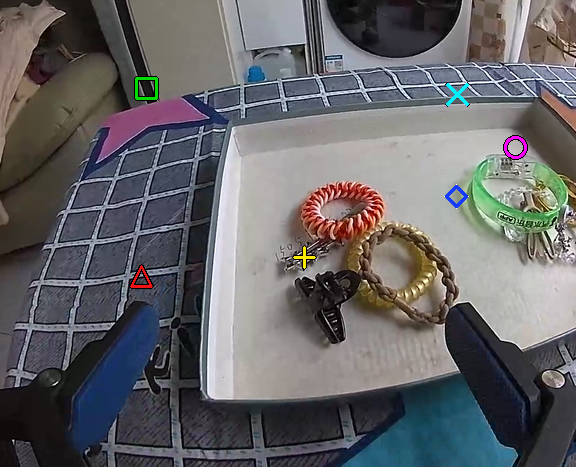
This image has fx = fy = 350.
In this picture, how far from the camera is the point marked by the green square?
943 millimeters.
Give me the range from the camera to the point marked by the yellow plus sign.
204 millimeters.
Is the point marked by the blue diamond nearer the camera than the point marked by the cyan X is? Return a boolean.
True
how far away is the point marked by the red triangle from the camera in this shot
219 millimeters.
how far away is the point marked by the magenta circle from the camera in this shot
251 millimeters.
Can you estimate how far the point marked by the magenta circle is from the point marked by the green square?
1014 millimeters.
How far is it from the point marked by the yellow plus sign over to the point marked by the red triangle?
111 millimeters.
